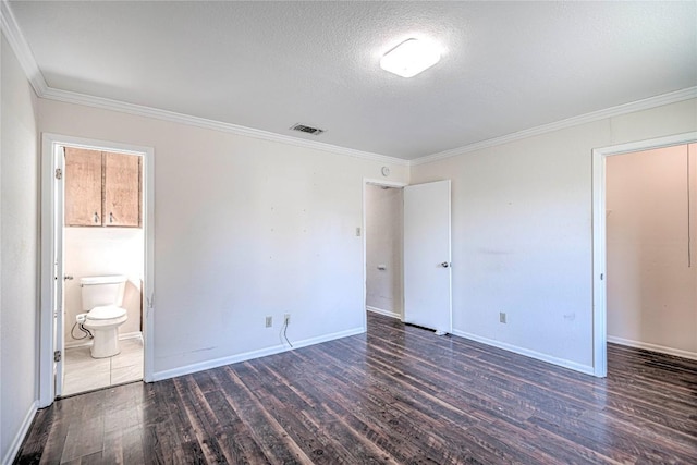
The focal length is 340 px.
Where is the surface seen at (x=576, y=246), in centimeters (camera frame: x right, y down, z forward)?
(217, 13, 320)

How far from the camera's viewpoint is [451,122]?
329 cm

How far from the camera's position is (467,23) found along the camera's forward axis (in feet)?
5.83

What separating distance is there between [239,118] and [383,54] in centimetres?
167

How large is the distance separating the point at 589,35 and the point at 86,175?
4.58m

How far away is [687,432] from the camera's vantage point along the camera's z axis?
2.13 metres

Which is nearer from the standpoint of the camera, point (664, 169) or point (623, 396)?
point (623, 396)

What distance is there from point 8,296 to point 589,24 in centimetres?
350

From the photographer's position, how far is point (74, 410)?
247cm

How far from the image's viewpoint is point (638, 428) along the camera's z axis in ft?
7.20

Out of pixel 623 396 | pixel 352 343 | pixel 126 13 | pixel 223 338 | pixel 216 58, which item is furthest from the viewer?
pixel 352 343

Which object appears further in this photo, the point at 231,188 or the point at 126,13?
the point at 231,188

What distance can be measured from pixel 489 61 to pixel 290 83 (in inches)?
53.9

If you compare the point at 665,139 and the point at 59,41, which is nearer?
the point at 59,41

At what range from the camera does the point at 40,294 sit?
8.13 feet

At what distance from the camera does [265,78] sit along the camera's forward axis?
95.0 inches

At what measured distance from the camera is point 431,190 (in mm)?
4508

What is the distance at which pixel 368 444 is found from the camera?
205 cm

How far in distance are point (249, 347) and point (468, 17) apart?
10.9ft

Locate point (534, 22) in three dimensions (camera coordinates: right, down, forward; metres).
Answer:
(0.97, -1.10, 1.77)

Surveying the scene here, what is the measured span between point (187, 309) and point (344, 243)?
1934mm

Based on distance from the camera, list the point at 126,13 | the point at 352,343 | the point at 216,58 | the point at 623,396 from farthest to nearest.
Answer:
the point at 352,343
the point at 623,396
the point at 216,58
the point at 126,13

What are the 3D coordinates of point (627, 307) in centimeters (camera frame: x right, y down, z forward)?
(319, 86, 385)
